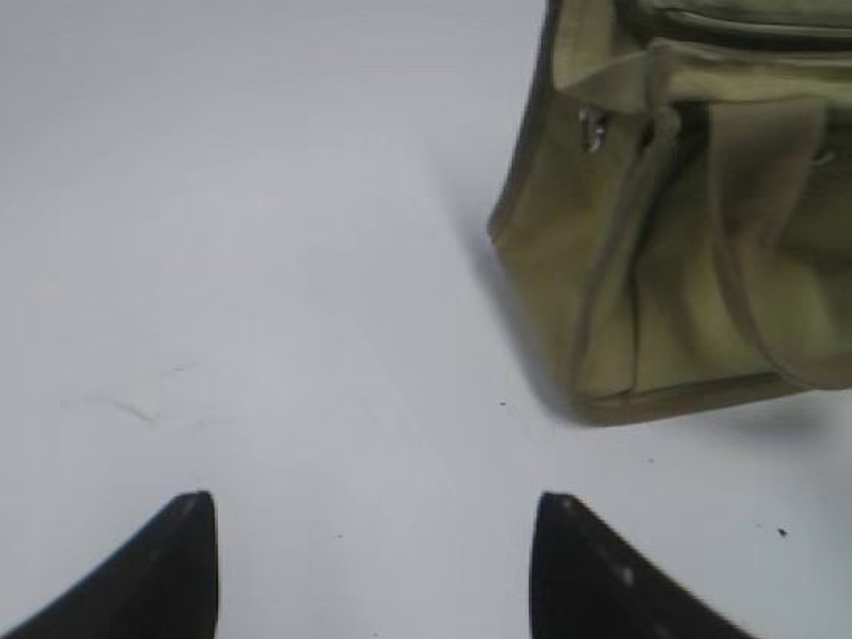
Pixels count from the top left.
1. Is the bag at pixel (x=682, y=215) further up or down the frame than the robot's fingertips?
Up.
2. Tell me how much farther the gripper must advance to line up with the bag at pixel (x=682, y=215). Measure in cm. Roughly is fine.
24 cm.
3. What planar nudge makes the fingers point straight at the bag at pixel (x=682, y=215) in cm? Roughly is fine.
Right by 14 cm, then up by 1 cm.
